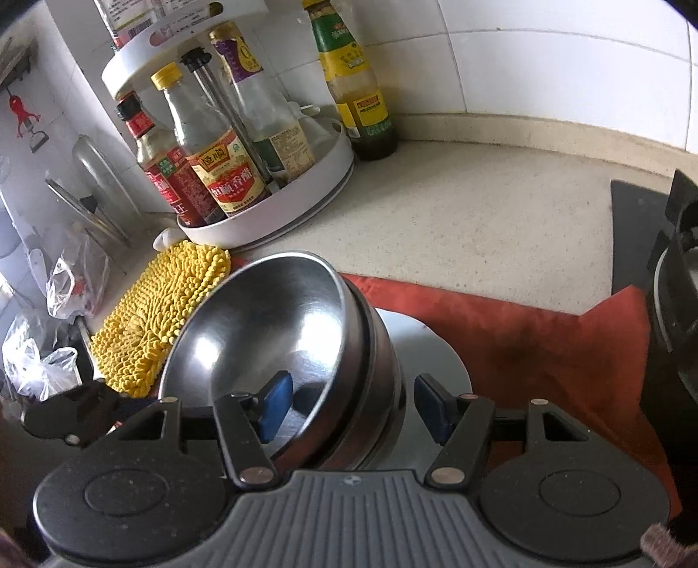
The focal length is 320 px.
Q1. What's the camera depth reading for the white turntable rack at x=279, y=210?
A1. 36.8 centimetres

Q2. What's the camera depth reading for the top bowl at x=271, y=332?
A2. 17.5 centimetres

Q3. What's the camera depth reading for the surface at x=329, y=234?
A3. 36.2 centimetres

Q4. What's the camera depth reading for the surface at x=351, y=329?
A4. 10.8 centimetres

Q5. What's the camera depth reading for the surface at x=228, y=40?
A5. 23.5 centimetres

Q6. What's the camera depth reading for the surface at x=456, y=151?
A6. 39.3 centimetres

